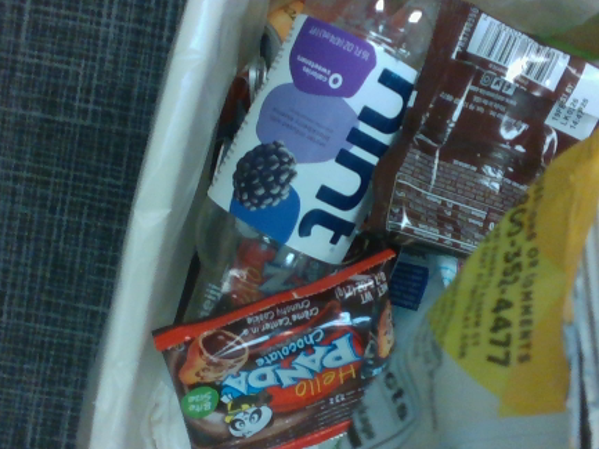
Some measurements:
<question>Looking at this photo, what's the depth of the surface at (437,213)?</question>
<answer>~14.6 inches</answer>
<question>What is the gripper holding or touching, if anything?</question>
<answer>No gripper can be seen in the photo, so nothing is seen being held or touched.</answer>
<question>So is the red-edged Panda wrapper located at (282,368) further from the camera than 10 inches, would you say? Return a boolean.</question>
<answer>True</answer>
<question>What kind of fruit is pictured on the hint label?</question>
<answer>A blackberry</answer>
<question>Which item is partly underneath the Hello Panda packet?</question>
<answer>The clear plastic bottle</answer>
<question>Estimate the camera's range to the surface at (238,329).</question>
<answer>~13.7 inches</answer>
